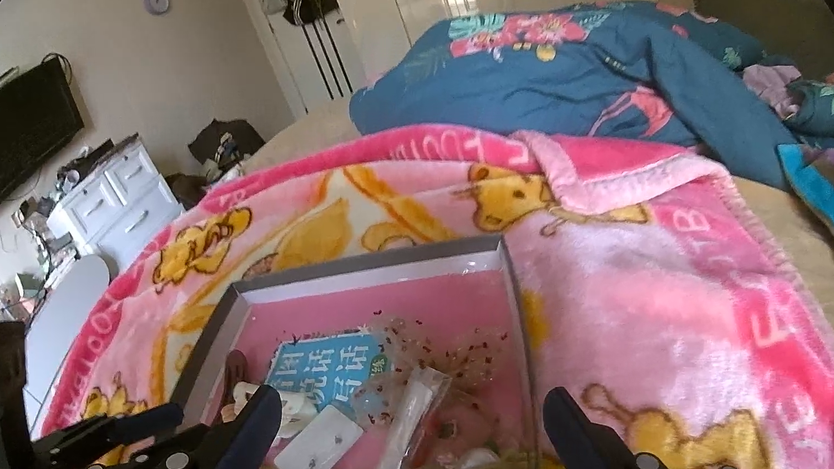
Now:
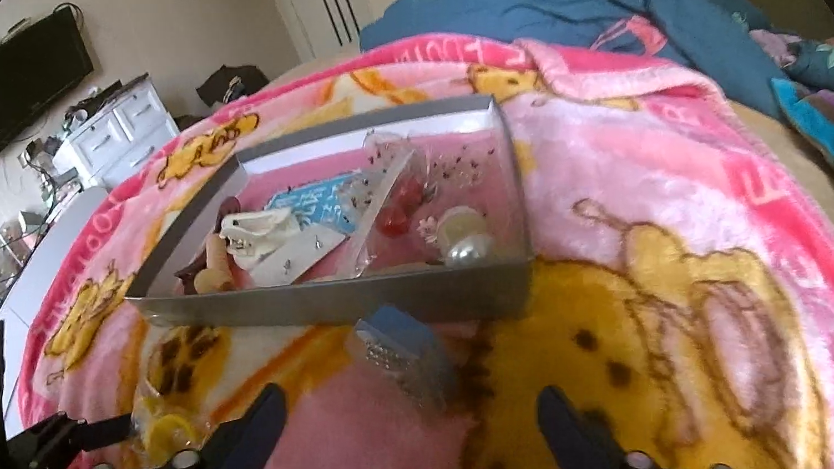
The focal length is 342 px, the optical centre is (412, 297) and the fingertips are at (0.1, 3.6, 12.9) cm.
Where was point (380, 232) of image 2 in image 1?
[405, 468]
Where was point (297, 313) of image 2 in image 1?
out of view
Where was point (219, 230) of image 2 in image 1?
[231, 399]
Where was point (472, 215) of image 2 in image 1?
[491, 463]
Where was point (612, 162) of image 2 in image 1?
[624, 325]
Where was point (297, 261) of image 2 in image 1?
[320, 458]
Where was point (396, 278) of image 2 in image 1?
out of view
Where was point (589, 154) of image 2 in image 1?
[602, 318]
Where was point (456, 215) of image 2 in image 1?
[476, 465]
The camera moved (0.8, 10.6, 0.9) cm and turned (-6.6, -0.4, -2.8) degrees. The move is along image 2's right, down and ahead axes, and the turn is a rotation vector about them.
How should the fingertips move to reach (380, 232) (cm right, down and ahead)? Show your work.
In image 1: (405, 468)
Lens distortion: too large to triangulate
Depth by eye ~ 16.8 cm
Right of the camera = (x - centre x) * depth / focal length = (380 - 412) * 16.8 / 342 = -1.6 cm
Down from the camera = (y - centre y) * depth / focal length = (232 - 297) * 16.8 / 342 = -3.2 cm
Offset = (right, down, depth) - fingertips = (-1.6, -3.2, 16.8) - (0.1, 3.6, 12.9) = (-1.7, -6.8, 3.9) cm
Would the fingertips close on that exact spot? no
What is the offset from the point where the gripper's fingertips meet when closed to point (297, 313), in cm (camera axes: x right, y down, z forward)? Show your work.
In image 1: out of view, so can't triangulate
Depth by eye ~ 18.3 cm
Right of the camera ~ -6.4 cm
Down from the camera ~ 0.9 cm
Offset = (right, down, depth) - fingertips = (-6.4, 0.9, 18.3) - (0.1, 3.6, 12.9) = (-6.5, -2.7, 5.4) cm
Would the fingertips close on that exact spot? no
